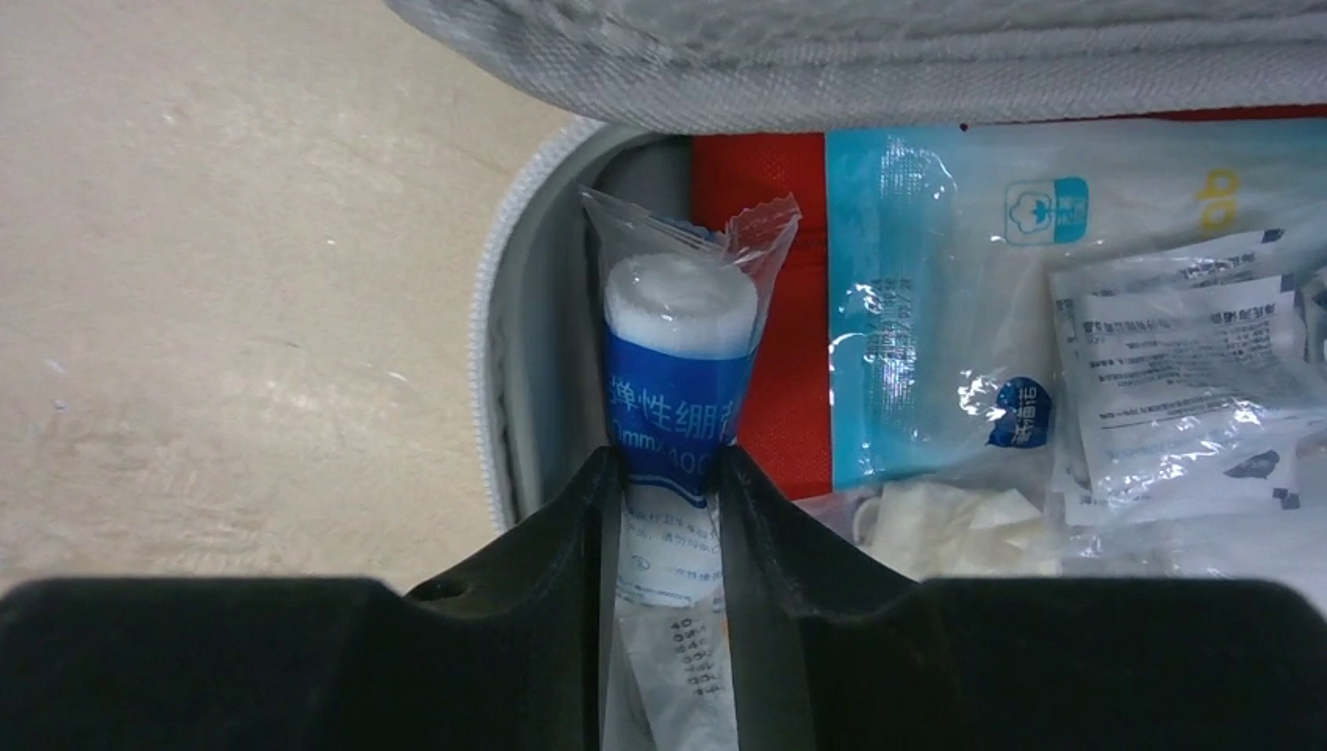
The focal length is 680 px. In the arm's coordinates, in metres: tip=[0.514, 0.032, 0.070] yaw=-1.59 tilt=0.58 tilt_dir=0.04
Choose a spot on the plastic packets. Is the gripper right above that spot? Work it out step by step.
Plastic packets: at (1190, 360)
Spot straight below the gripper: (668, 456)
Error right in the image ≈ 0.109 m
Error up in the image ≈ 0.023 m
Image right, in the arm's axes = (cos(yaw), sin(yaw)) = (cos(-1.59), sin(-1.59)) = (-0.019, -1.000)
Image up, in the arm's axes = (-sin(yaw), cos(yaw)) = (1.000, -0.019)
Move = error right × image right + error up × image up = 0.109 × (-0.019, -1.000) + 0.023 × (1.000, -0.019) = (0.021, -0.109) m
Goal = tip + move = (0.514, 0.032) + (0.021, -0.109) = (0.535, -0.077) m
Length of the move = √(0.021² + (-0.109)²) = 0.111 m
Lined up (within 0.02 m)? 0.111 ≥ 0.02, so no
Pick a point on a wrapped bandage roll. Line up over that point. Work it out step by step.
Wrapped bandage roll: at (681, 344)
Spot straight below the gripper: (668, 456)
Error right in the image ≈ 0.003 m
Error up in the image ≈ 0.030 m
Image right, in the arm's axes = (cos(yaw), sin(yaw)) = (cos(-1.59), sin(-1.59)) = (-0.019, -1.000)
Image up, in the arm's axes = (-sin(yaw), cos(yaw)) = (1.000, -0.019)
Move = error right × image right + error up × image up = 0.003 × (-0.019, -1.000) + 0.030 × (1.000, -0.019) = (0.030, -0.004) m
Goal = tip + move = (0.514, 0.032) + (0.030, -0.004) = (0.544, 0.028) m
Length of the move = √(0.030² + (-0.004)²) = 0.030 m
Lined up before moving (within 0.02 m)? 0.030 ≥ 0.02, so no
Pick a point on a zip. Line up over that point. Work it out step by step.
Zip: at (481, 360)
Spot straight below the gripper: (668, 456)
Error right in the image ≈ -0.028 m
Error up in the image ≈ 0.031 m
Image right, in the arm's axes = (cos(yaw), sin(yaw)) = (cos(-1.59), sin(-1.59)) = (-0.019, -1.000)
Image up, in the arm's axes = (-sin(yaw), cos(yaw)) = (1.000, -0.019)
Move = error right × image right + error up × image up = -0.028 × (-0.019, -1.000) + 0.031 × (1.000, -0.019) = (0.032, 0.027) m
Goal = tip + move = (0.514, 0.032) + (0.032, 0.027) = (0.546, 0.059) m
Length of the move = √(0.032² + 0.027²) = 0.042 m
Lined up before moving (within 0.02 m)? 0.042 ≥ 0.02, so no
